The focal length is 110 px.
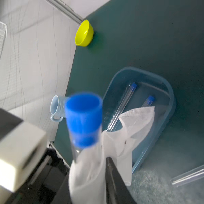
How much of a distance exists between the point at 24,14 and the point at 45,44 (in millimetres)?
146

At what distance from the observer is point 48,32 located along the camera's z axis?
0.579 metres

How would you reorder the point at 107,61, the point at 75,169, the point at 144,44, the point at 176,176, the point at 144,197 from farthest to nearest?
the point at 107,61, the point at 144,44, the point at 144,197, the point at 176,176, the point at 75,169

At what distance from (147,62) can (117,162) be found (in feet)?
0.970

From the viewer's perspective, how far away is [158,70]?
310 millimetres

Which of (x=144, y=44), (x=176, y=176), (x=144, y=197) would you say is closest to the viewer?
(x=176, y=176)

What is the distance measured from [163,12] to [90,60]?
311mm

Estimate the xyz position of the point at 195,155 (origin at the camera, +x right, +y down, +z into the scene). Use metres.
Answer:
(0.172, 0.093, 0.233)

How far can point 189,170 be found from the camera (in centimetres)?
23.5

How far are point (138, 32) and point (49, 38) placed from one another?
1.532 ft

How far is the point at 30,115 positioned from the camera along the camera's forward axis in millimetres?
581

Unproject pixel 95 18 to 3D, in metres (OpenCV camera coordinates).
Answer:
(-0.037, -0.399, 0.579)

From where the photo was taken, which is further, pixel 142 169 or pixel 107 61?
pixel 107 61

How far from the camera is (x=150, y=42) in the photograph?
34.0 cm

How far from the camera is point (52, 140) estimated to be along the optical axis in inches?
26.40

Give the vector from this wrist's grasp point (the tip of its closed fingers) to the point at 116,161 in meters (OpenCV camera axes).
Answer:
(0.023, 0.002, 0.012)

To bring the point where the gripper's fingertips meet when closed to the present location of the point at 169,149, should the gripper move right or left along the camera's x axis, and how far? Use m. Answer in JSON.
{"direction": "right", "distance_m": 0.152}

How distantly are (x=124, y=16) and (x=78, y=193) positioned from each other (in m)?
0.518

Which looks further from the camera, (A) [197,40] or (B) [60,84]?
(B) [60,84]

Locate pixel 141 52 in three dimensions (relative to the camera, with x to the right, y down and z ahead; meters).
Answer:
(0.116, -0.139, 0.356)

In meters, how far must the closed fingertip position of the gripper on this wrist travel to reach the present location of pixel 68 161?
0.485

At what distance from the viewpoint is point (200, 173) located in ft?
0.735

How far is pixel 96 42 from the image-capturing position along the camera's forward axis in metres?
0.533

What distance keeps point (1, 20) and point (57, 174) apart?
0.648 meters

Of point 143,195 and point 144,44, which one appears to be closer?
point 143,195

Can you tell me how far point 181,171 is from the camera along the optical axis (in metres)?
0.243

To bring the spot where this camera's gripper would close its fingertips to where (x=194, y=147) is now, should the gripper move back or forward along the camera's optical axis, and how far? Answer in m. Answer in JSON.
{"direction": "forward", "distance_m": 0.141}
